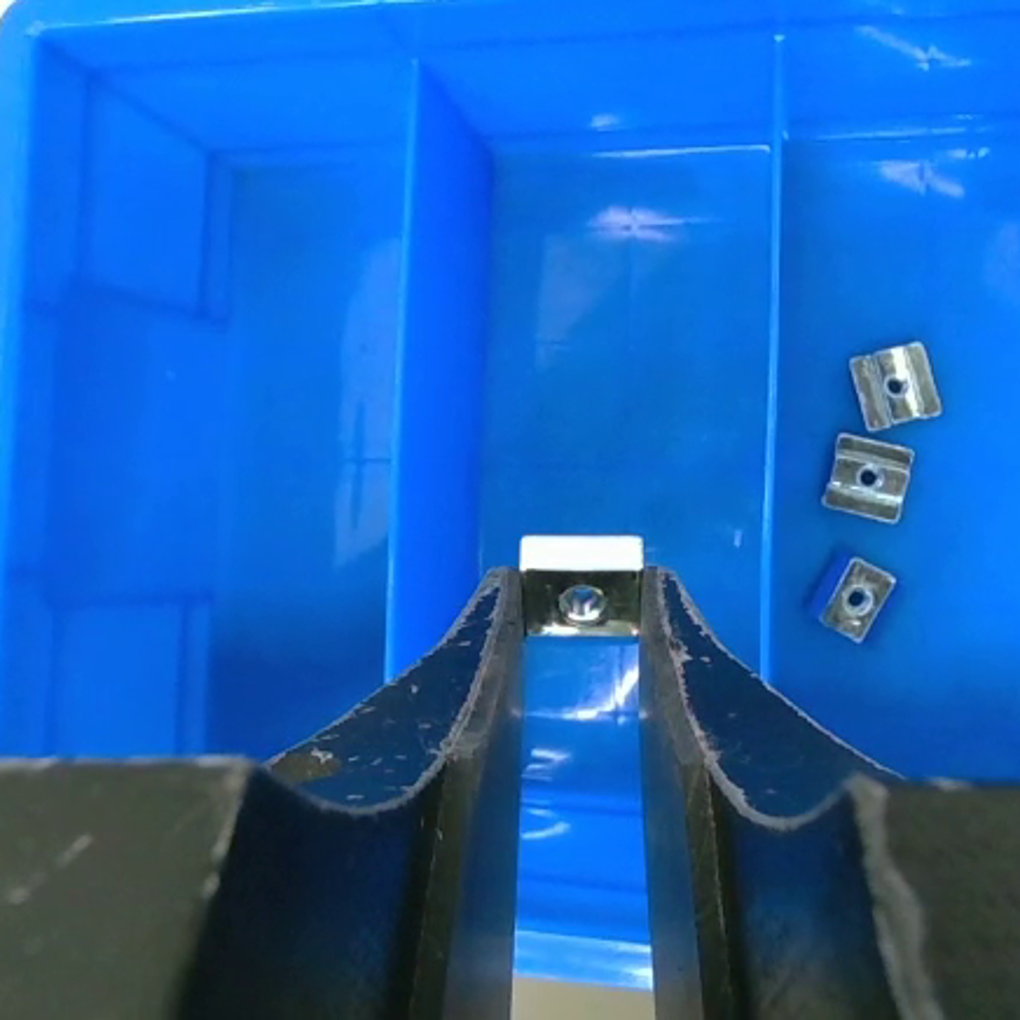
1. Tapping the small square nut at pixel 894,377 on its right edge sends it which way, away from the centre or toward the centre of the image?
toward the centre
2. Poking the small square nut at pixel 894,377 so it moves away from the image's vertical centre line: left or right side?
left
